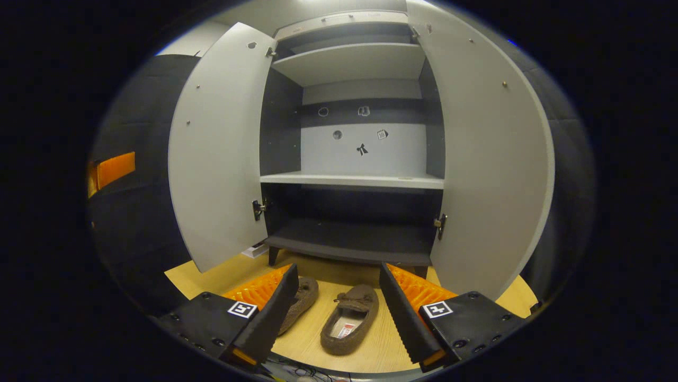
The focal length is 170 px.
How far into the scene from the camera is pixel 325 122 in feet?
2.06

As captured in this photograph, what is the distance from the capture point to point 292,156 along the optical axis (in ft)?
2.01

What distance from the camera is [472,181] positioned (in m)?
0.19

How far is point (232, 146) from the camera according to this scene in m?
0.32

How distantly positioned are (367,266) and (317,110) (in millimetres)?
689

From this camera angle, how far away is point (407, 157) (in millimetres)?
580

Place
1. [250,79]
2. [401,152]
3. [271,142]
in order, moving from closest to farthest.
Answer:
[250,79] → [271,142] → [401,152]

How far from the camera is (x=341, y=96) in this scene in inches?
23.07

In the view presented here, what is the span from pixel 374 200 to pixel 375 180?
0.27 metres

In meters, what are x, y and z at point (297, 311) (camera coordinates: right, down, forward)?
(-0.085, 0.262, 0.255)

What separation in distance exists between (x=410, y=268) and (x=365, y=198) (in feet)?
1.04

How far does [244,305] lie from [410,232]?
0.49m

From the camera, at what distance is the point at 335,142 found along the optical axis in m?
0.64

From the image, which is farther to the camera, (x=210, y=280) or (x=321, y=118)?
(x=321, y=118)

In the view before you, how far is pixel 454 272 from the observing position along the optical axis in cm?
20.4

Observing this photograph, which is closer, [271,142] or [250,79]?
[250,79]

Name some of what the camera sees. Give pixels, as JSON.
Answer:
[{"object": "floor", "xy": [371, 349]}]

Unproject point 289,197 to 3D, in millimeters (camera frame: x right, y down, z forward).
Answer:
(-179, 10, 574)
